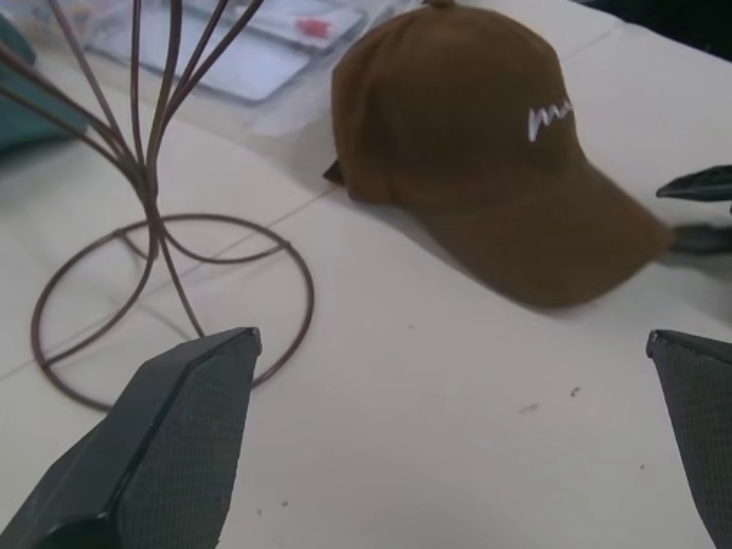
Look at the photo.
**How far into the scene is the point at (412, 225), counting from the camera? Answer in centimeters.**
About 40.0 centimeters.

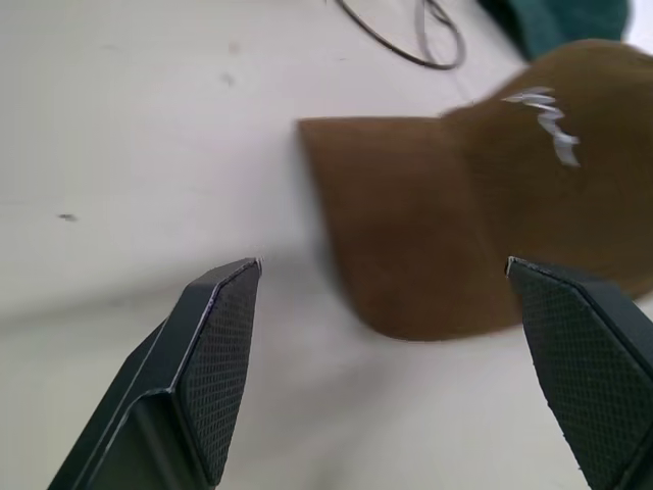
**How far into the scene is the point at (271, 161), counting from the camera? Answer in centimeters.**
About 20.4 centimeters.

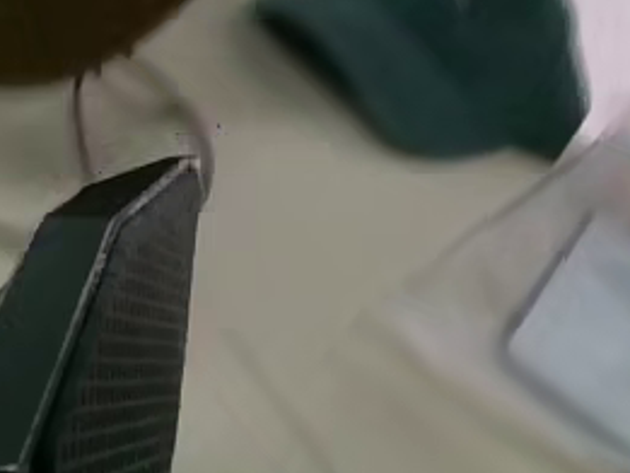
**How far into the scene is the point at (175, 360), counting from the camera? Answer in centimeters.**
About 9.0 centimeters.

